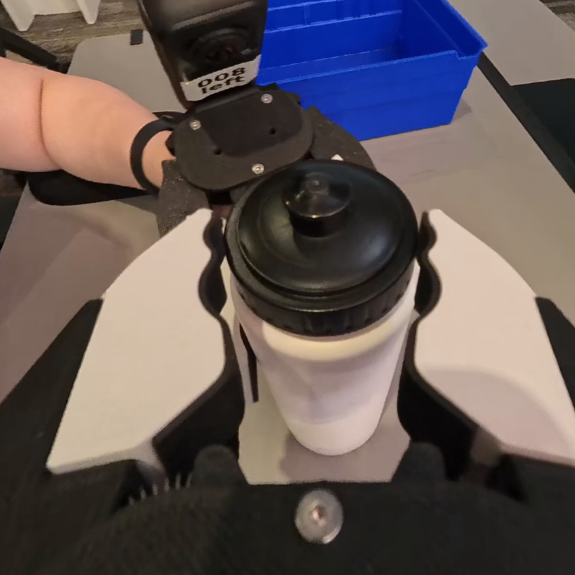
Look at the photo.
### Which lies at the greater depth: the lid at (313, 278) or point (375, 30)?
Point (375, 30)

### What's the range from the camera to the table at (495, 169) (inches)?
16.1 inches

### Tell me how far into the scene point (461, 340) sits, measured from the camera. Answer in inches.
3.1 inches

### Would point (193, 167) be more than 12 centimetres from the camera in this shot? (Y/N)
Y

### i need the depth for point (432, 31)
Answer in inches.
17.3 inches

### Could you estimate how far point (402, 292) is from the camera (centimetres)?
13.2 centimetres

